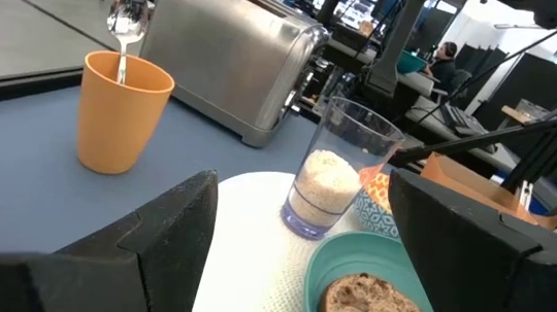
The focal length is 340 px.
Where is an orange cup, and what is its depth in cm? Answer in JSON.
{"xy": [121, 107], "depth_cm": 29.8}
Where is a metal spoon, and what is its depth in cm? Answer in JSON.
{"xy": [128, 18], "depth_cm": 32.9}
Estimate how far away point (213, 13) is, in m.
0.481
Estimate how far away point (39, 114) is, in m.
0.368
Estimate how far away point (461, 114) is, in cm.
119.5
